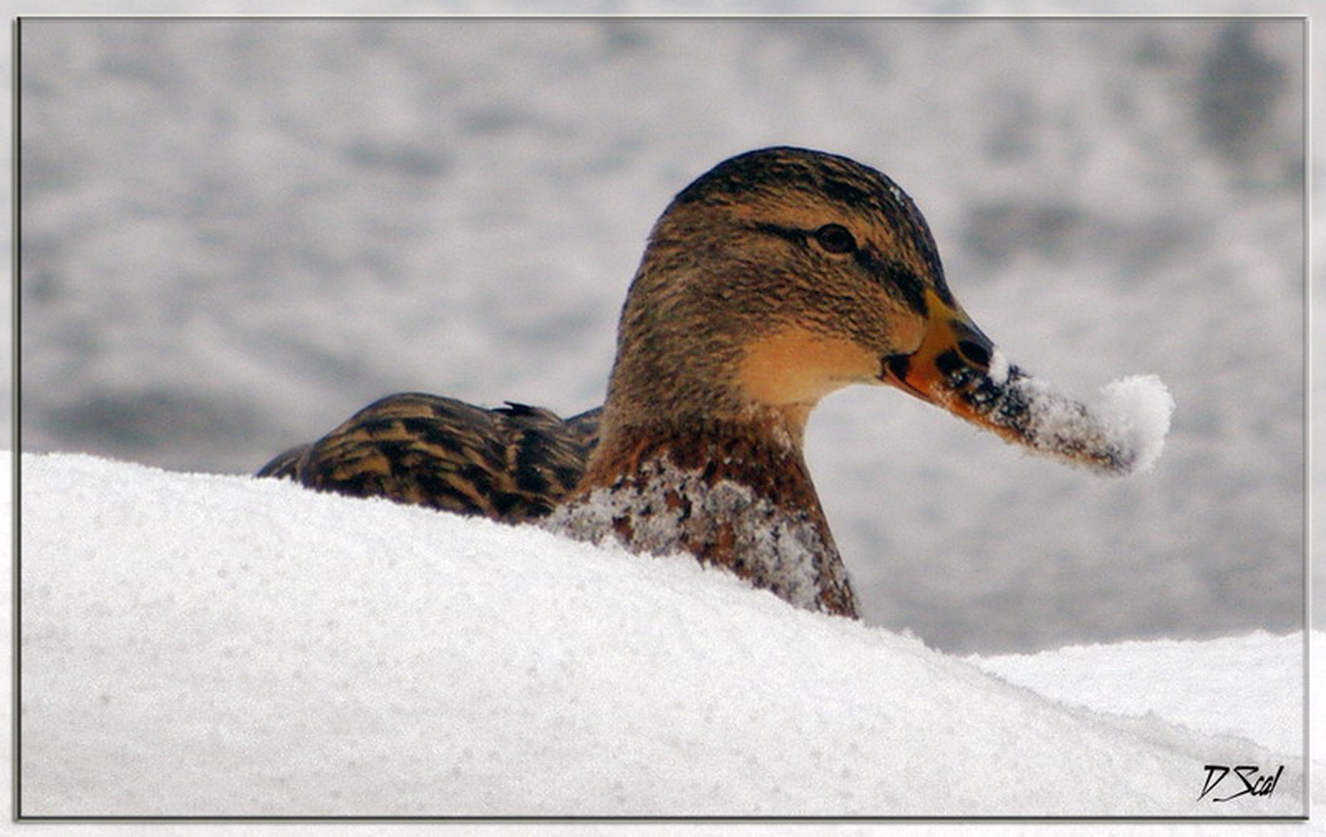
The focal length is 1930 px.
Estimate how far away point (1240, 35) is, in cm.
42.5
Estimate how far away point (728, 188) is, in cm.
45.0
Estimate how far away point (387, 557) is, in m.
0.330
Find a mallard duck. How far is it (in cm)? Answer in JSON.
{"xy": [720, 387], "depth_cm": 44.6}
